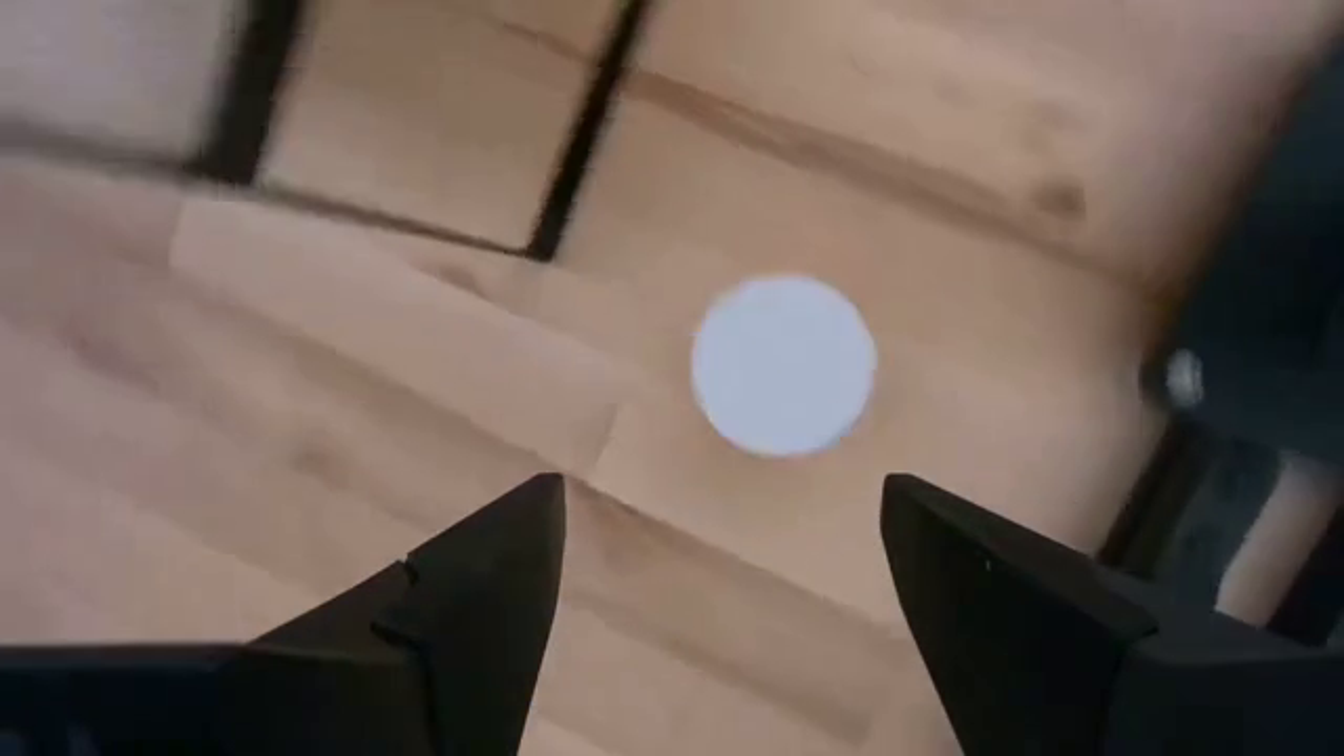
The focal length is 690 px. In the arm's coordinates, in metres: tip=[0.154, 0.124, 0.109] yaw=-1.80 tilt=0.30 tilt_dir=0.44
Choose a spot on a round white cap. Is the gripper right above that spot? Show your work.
Round white cap: pixel (782, 362)
Going straight down, the gripper lands at: (753, 427)
Offset right in the image ≈ 0.007 m
Offset up in the image ≈ 0.017 m
Image right, in the arm's axes = (cos(yaw), sin(yaw)) = (cos(-1.80), sin(-1.80)) = (-0.227, -0.974)
Image up, in the arm's axes = (-sin(yaw), cos(yaw)) = (0.974, -0.227)
Move = offset right · image right + offset up · image up = 0.007 · (-0.227, -0.974) + 0.017 · (0.974, -0.227) = (0.015, -0.011) m
Target = tip + move = (0.154, 0.124) + (0.015, -0.011) = (0.169, 0.113) m
Distance to move = √(0.015² + (-0.011)²) = 0.019 m
Lined up (within 0.02 m)? 0.019 < 0.02, so yes
